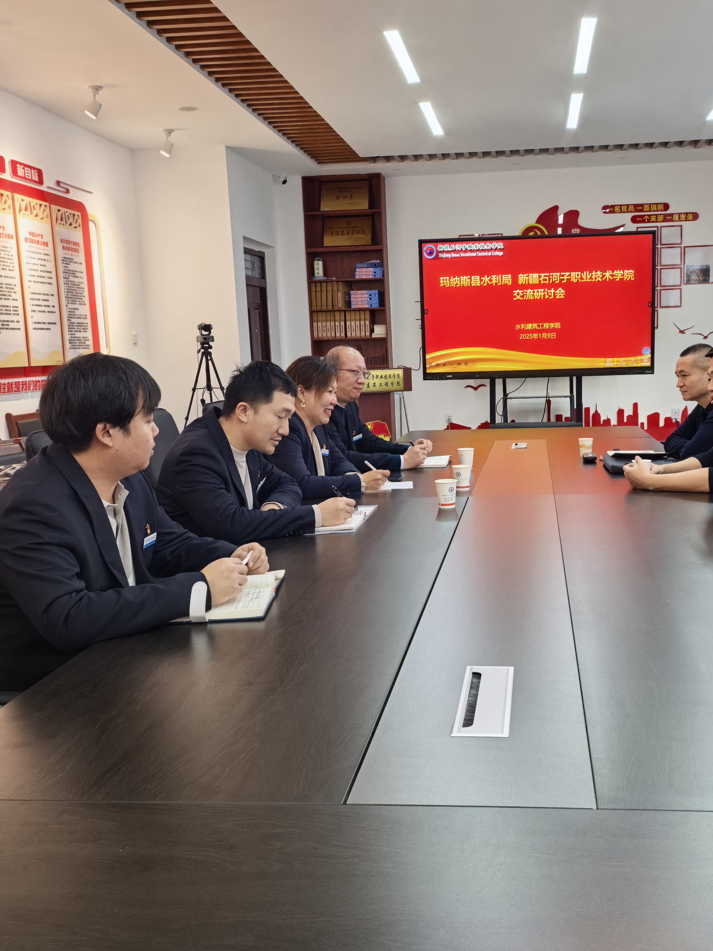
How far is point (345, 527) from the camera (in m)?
2.80
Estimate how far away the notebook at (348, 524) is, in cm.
280.8
